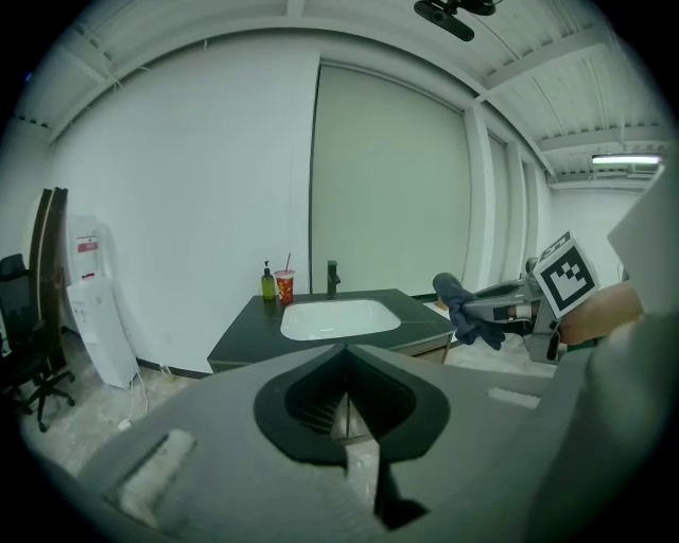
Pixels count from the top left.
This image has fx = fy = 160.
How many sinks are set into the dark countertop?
There is one sink in the countertop.
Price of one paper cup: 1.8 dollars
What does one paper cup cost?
1.8 dollars
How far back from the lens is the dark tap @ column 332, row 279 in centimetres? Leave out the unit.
74
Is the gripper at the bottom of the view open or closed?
It looks closed.
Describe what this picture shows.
A wide-angle view from a gripper shows a dark counter with a white basin in a pale room, with a pump bottle and a red cup beside it and another device with a black-and-white marker off to the right.
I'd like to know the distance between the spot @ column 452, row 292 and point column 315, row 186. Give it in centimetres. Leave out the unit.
103
